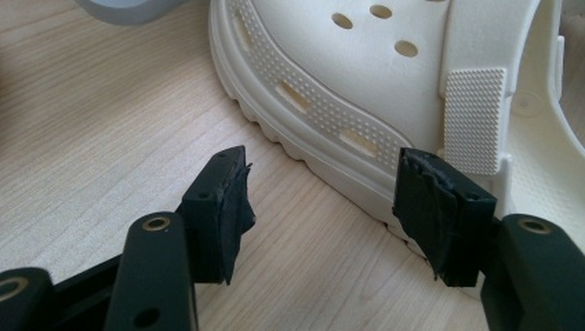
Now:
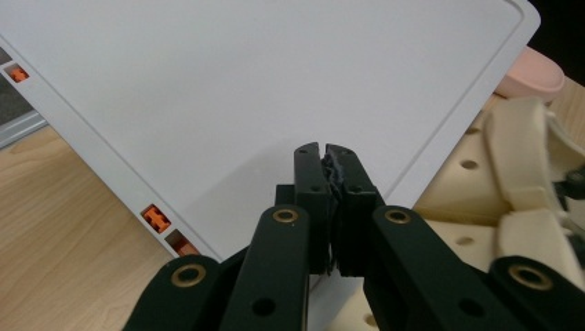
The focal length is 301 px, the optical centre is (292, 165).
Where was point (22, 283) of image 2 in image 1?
out of view
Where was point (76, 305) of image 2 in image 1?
out of view
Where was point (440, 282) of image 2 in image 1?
on the gripper
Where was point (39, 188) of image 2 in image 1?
out of view
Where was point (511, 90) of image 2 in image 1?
out of view
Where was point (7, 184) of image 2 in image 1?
out of view
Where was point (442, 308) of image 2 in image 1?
on the gripper
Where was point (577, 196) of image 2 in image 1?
moved
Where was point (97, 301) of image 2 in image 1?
out of view
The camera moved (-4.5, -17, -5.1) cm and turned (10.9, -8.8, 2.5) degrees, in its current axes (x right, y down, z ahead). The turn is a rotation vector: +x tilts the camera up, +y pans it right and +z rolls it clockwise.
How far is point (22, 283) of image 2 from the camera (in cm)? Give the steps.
In image 1: out of view, so can't triangulate
Depth ≈ 23.0 cm
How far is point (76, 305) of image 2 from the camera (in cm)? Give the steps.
In image 1: out of view, so can't triangulate
Depth ≈ 22.7 cm
